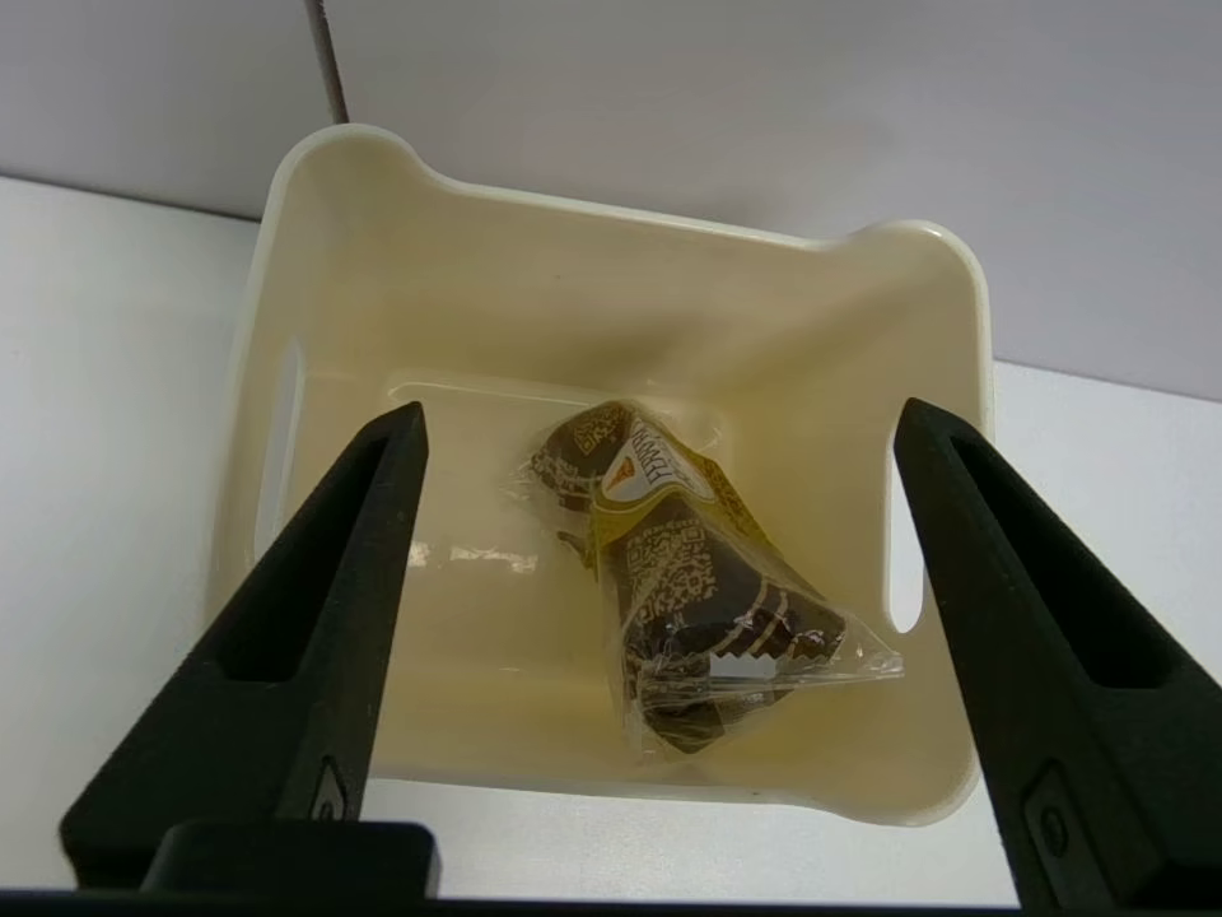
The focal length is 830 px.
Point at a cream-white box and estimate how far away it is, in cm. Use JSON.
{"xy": [607, 222], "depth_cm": 15.8}
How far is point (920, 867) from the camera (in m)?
0.252
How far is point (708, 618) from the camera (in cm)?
14.9
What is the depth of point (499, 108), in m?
0.180
